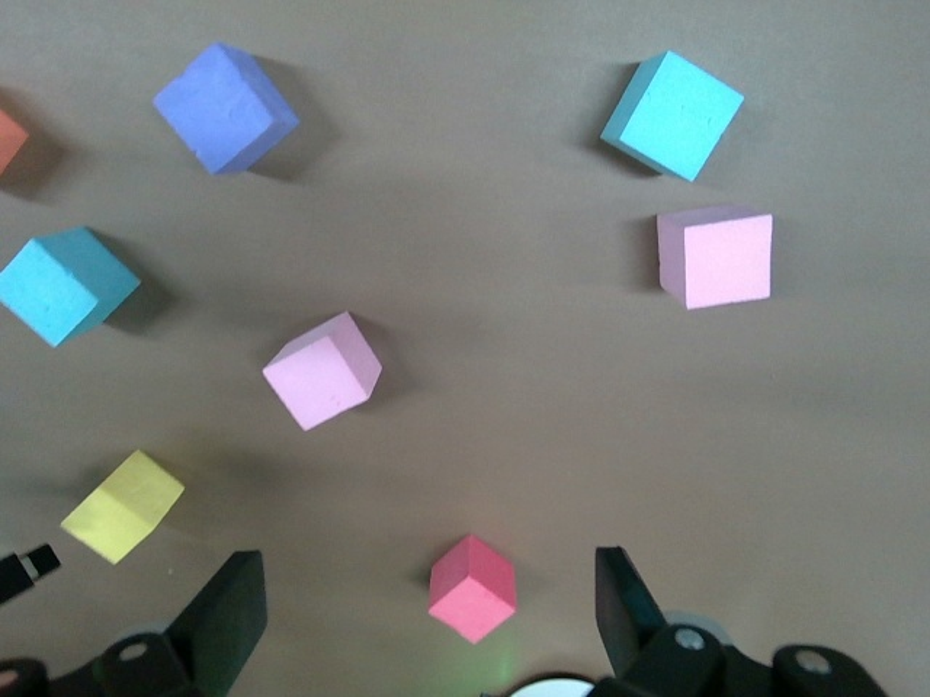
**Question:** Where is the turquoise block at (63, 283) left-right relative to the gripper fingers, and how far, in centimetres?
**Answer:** Left: 28.6 cm

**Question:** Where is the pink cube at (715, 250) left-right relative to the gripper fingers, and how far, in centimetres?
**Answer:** Right: 18.4 cm

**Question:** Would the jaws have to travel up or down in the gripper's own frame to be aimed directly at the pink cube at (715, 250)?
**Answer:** Up

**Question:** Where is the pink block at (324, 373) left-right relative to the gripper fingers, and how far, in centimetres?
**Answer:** Left: 9.7 cm

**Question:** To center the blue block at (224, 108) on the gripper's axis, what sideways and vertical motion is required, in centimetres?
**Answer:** Left: 14.8 cm, up: 19.5 cm

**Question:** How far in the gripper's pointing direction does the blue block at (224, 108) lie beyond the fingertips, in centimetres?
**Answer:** 23.0 cm

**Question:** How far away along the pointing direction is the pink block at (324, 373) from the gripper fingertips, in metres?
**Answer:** 0.273 m

